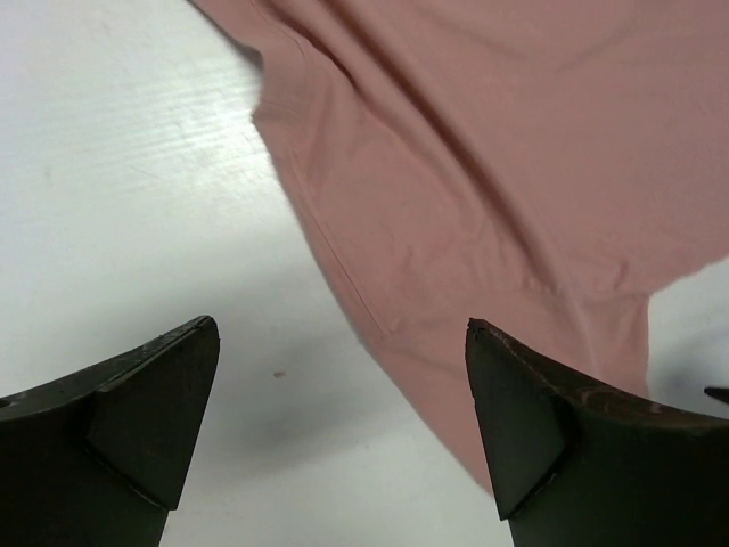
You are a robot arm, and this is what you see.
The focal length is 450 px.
[request] how far is the pink cloth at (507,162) in front of gripper along the direction its pointing
[reply] 0.160 m.
[request] Quick one: lateral offset from the jaws to the pink cloth?
[reply] Right 0.103 m.
